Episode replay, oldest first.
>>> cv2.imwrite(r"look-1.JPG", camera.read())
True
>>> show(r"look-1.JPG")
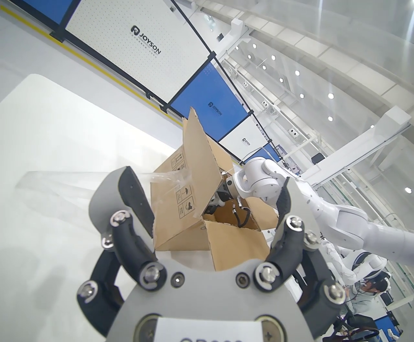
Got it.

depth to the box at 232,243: 0.33 m
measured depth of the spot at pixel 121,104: 1.78 m
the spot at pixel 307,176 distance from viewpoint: 6.86 m
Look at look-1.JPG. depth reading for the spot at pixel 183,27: 1.84 m
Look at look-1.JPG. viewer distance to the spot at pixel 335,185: 7.42 m
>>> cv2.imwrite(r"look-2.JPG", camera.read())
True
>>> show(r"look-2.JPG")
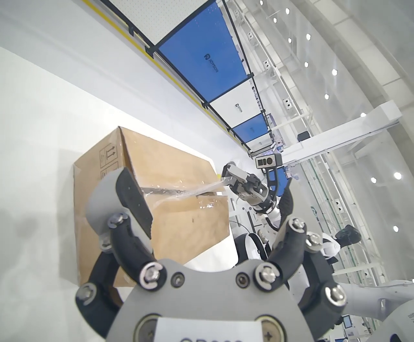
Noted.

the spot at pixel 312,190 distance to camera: 6.87 m
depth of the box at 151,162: 0.28 m
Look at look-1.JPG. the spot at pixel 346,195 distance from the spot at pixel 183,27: 9.24 m
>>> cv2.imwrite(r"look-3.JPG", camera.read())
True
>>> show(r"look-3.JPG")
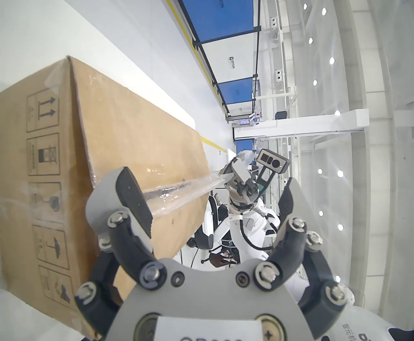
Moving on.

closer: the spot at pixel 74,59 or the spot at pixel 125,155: the spot at pixel 74,59
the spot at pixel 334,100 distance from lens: 6.05 m
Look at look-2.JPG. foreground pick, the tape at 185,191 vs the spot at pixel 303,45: the tape at 185,191
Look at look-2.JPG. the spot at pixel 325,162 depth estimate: 6.63 m
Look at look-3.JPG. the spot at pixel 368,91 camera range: 5.03 m
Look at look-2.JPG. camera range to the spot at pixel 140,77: 1.73 m
